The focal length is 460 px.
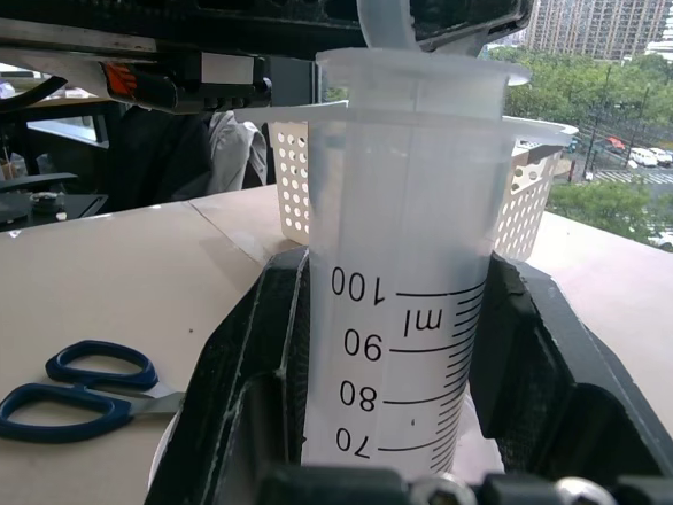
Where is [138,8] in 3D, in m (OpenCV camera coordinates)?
(-0.034, -0.042, 0.076)

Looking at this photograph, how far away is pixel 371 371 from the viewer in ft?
0.270

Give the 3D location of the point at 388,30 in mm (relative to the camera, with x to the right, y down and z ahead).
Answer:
(8, -35, 71)

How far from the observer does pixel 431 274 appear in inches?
3.00

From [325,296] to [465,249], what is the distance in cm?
2.6

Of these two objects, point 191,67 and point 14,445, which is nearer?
point 191,67

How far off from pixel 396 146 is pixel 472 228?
0.020 metres

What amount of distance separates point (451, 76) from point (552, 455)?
0.188 ft

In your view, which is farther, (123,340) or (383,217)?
(123,340)

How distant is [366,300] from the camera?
79mm

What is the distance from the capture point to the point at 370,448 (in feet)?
0.292

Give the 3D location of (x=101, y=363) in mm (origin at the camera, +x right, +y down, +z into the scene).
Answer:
(-152, 72, 294)

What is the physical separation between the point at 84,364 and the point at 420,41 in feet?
0.983

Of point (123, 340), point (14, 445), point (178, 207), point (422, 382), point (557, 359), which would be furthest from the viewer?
point (178, 207)

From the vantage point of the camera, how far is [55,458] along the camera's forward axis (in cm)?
22.8

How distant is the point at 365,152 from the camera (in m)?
0.072

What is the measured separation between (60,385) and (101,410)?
47 millimetres

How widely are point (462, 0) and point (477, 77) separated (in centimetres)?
1.6

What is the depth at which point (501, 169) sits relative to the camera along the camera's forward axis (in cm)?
7.7

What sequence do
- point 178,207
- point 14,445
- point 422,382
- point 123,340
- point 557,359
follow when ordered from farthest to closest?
point 178,207
point 123,340
point 14,445
point 422,382
point 557,359

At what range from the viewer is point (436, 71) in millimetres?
68

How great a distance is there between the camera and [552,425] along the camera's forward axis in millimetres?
62

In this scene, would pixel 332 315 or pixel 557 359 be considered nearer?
pixel 557 359
